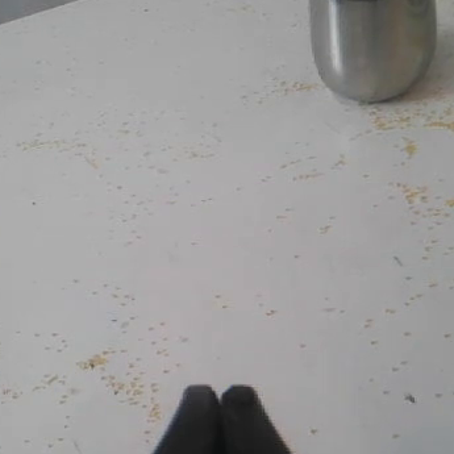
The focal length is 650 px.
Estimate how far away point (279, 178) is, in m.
0.377
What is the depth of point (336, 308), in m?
0.295
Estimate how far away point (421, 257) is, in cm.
30.6
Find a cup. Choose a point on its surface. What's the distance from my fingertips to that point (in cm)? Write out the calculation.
Where the fingertips would meet: at (218, 433), depth ≈ 12.0 cm
Cup: at (374, 20), depth ≈ 35.8 cm
Forward = object depth - fingertip depth = 35.8 - 12.0 = 23.8 cm
Right of the fingertips ≈ 8.9 cm
Down from the fingertips ≈ -16.4 cm
Distance = sqrt(forward^2 + right^2 + down^2) = sqrt(23.8^2 + 8.9^2 + (-16.4)^2) = 30.2 cm
